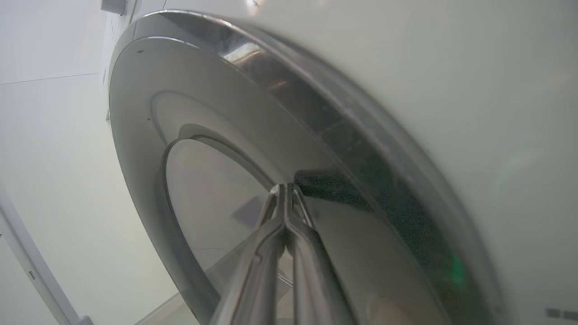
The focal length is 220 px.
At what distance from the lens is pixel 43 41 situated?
0.657 meters
